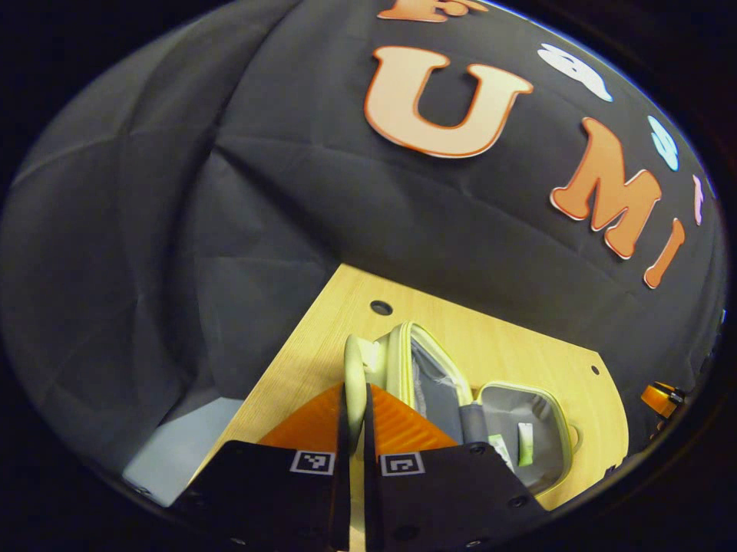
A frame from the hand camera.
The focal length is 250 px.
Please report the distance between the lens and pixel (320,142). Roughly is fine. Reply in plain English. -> Seen from the camera, pixel (320,142) lies at a depth of 20 inches.
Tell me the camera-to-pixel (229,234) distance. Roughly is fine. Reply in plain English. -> The z-distance from the camera to pixel (229,234) is 25 inches.
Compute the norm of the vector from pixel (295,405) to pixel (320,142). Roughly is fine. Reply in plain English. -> Going straight from pixel (295,405) to pixel (320,142) covers 24 inches.
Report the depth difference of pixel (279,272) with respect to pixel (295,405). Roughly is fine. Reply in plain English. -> How much farther pixel (279,272) is than pixel (295,405) from the camera: 17 inches.
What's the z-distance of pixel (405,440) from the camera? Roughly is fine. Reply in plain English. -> Along the camera's viewing axis, pixel (405,440) is 3 inches out.
